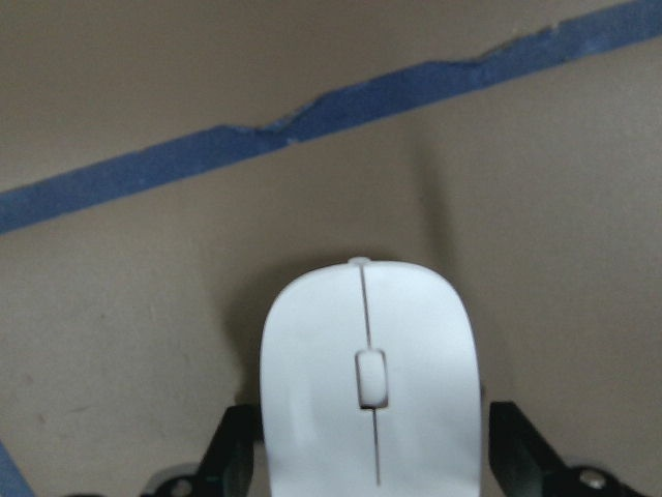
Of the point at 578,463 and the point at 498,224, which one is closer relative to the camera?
the point at 498,224

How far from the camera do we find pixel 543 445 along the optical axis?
0.121 m

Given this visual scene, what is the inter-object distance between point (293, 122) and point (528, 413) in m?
0.117

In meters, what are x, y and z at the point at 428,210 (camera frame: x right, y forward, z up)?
(0.026, 0.133, 0.010)

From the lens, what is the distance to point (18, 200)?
0.127m

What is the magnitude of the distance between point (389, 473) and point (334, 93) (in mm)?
100

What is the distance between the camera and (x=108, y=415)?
14.8 centimetres

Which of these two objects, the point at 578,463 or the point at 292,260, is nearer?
the point at 292,260

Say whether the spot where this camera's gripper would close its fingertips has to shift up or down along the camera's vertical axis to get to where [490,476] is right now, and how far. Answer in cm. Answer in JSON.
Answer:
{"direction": "down", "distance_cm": 1.9}

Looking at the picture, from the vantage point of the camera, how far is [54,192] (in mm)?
127

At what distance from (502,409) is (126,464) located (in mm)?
119

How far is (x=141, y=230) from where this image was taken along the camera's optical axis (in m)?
0.131

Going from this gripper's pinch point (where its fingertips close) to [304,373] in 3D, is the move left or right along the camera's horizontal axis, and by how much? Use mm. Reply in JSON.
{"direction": "left", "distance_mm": 19}

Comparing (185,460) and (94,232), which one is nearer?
(94,232)

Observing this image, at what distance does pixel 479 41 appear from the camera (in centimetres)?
12.0

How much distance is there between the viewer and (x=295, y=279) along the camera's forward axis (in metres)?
0.137

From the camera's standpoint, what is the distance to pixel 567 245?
0.138 m

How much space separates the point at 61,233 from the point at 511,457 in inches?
5.37

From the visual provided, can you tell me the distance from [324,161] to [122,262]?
62mm

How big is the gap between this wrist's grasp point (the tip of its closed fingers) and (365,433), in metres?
0.037

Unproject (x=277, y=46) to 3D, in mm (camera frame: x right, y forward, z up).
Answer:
(-14, 119, 50)

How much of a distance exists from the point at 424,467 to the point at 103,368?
96 millimetres

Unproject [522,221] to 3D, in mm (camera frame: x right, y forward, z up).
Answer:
(53, 135, 8)

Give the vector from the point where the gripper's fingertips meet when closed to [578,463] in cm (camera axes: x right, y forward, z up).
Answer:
(7.1, 0.2, -1.5)

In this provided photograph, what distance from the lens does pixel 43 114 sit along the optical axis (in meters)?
0.121
